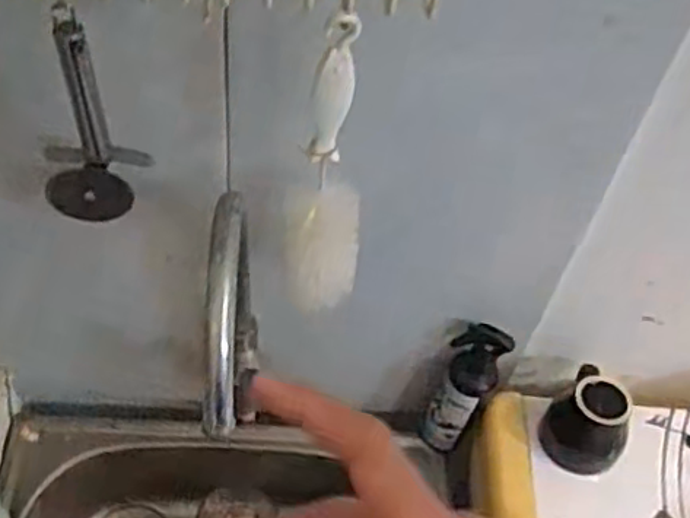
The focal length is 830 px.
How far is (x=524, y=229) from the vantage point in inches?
28.23

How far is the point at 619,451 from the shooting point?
823mm

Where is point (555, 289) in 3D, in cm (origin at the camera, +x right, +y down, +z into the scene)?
(18.9, 2.8, 77.7)

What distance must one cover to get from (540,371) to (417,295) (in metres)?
0.205

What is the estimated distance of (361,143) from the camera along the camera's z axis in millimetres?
649

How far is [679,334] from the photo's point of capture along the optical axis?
106.1cm

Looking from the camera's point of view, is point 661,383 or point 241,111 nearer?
point 241,111

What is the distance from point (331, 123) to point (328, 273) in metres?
0.133

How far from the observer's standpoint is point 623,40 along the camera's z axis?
56.6 cm

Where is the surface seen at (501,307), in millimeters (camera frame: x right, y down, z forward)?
(144, 45, 791)

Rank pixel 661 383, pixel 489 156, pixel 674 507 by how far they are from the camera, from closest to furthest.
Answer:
pixel 489 156 < pixel 674 507 < pixel 661 383

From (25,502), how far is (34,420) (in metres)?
0.094

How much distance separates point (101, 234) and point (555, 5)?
0.420 metres

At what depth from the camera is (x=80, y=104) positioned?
52.7cm

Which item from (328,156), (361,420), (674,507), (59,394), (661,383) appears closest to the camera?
(361,420)

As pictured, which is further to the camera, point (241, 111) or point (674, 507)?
point (674, 507)

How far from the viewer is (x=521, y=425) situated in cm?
84.2

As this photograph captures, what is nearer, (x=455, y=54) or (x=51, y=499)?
(x=455, y=54)

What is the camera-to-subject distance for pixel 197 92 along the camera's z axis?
58.7 centimetres

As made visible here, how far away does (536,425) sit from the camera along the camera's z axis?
0.841 metres

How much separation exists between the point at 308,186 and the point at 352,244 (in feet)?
0.221

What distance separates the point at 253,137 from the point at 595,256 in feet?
1.064

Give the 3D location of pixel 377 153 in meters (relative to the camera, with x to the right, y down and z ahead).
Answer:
(0.024, -0.082, 0.657)
